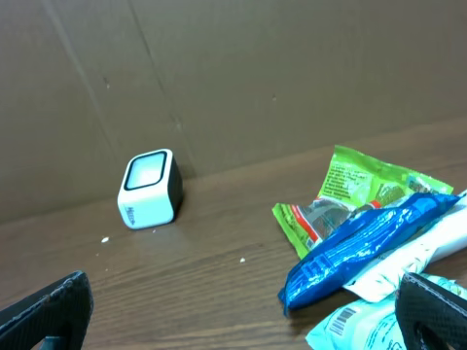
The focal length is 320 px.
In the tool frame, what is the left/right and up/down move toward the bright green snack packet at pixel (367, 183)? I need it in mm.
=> right by 150 and down by 99
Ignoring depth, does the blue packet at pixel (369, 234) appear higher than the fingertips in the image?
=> yes
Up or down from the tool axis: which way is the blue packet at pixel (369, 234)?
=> down
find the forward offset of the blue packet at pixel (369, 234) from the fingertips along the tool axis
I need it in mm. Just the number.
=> 168
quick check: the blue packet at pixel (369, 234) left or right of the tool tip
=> right
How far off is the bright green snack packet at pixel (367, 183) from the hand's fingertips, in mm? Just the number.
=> 328
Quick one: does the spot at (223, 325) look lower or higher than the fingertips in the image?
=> lower
